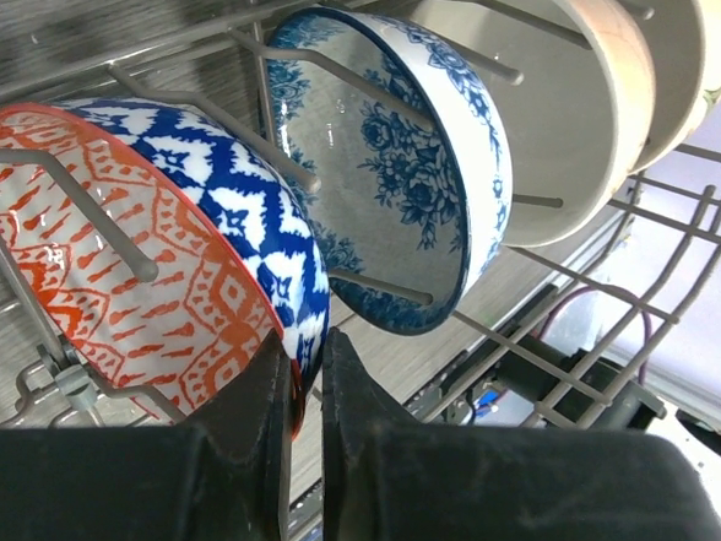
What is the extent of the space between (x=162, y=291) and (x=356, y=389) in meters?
0.11

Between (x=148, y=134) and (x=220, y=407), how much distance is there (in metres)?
0.06

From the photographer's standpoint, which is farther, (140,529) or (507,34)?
(507,34)

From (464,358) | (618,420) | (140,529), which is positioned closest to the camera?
(140,529)

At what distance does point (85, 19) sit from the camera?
17.3 centimetres

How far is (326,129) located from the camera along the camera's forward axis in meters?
0.23

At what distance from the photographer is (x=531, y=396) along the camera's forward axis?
22.15 inches

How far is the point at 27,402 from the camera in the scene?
0.21m

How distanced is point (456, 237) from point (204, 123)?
0.12 meters

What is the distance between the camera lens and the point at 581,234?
2.108 feet

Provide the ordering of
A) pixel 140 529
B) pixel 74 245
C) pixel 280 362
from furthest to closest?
pixel 74 245 > pixel 280 362 > pixel 140 529

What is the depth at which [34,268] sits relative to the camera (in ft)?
0.56

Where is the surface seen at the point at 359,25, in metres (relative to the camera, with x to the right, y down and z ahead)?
(0.000, -0.067, 0.145)

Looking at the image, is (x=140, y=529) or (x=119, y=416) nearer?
(x=140, y=529)

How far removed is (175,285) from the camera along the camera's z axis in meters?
0.18

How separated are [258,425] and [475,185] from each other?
96 mm

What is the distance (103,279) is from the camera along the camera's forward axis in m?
0.18

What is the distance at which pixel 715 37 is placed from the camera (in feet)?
0.74

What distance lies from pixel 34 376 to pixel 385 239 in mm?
162

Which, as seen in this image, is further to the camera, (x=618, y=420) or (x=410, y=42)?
(x=618, y=420)

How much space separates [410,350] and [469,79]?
0.33 metres

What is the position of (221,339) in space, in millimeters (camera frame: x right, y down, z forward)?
(-48, 24, 181)

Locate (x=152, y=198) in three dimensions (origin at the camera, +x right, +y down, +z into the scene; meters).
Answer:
(-0.065, -0.022, 0.159)
